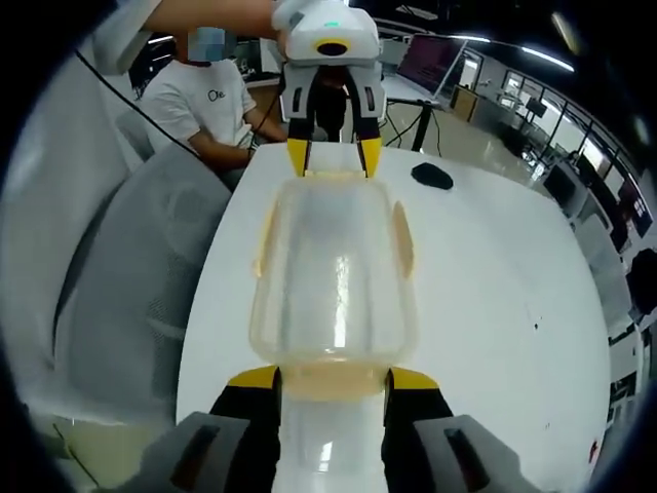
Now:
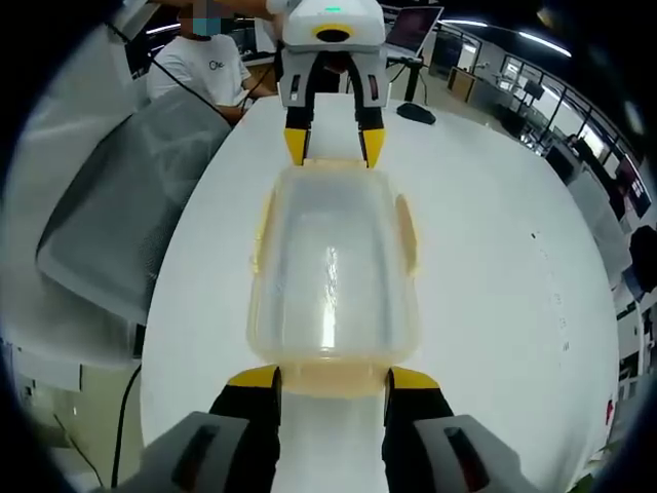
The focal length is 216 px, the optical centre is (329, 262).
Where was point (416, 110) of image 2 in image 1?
[431, 171]
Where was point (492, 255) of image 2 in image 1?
[490, 363]
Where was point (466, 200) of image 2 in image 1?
[476, 303]
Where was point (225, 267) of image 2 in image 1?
hidden
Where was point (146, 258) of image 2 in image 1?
[159, 362]
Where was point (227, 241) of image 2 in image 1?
[242, 368]
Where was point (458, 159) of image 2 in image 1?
[473, 242]
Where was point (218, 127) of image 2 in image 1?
[215, 196]
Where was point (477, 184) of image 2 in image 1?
[490, 275]
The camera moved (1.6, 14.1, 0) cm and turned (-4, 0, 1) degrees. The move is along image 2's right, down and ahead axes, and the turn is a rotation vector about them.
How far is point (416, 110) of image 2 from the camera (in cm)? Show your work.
Same point in image 1: (431, 171)
Lens distortion: too large to triangulate
Depth by eye ≈ 40.7 cm
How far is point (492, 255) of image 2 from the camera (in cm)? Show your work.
Same point in image 1: (490, 363)
Lens distortion: too large to triangulate
Depth by eye ≈ 23.9 cm
